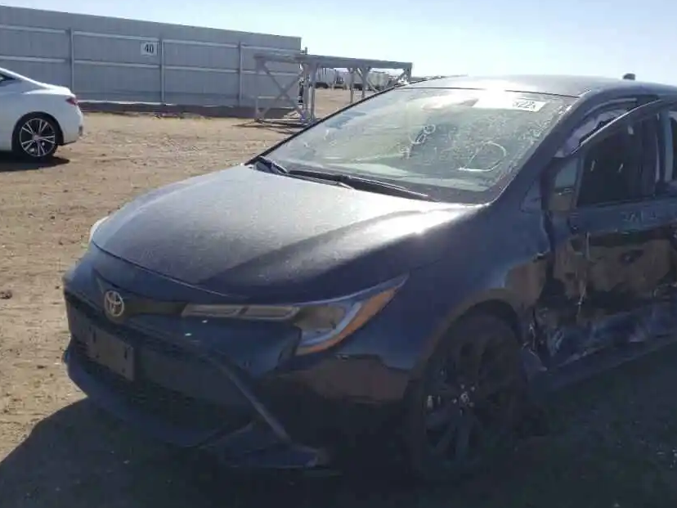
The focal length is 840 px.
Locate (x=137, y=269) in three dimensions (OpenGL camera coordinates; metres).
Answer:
(-0.79, -0.06, -3.27)

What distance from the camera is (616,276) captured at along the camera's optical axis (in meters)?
4.22

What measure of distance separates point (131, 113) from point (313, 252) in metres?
21.1

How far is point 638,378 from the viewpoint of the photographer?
16.4 feet

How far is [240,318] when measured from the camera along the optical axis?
2968 millimetres

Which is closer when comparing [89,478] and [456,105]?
[89,478]

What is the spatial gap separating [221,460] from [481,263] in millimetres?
1299

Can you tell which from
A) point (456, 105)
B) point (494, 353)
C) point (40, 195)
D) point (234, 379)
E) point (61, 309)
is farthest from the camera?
point (40, 195)

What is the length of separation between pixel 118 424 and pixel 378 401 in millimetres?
1484

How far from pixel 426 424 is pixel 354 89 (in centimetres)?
2788

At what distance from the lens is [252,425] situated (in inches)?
115

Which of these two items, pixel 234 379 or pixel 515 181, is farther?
pixel 515 181

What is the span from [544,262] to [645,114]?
1324 mm

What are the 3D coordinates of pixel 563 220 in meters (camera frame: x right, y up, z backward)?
(1.02, 0.15, -3.86)

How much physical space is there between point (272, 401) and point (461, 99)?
2.36 meters

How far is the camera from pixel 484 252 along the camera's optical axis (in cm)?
343

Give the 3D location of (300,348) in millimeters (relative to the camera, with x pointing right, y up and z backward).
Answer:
(-134, -330, -2925)

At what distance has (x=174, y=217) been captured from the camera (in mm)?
3636

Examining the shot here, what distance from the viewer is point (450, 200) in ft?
12.0

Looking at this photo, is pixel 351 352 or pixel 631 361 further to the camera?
pixel 631 361

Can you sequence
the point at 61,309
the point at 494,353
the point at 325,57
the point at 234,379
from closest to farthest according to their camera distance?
the point at 234,379 → the point at 494,353 → the point at 61,309 → the point at 325,57

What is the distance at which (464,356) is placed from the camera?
3.41 meters

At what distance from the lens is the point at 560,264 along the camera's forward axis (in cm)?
381
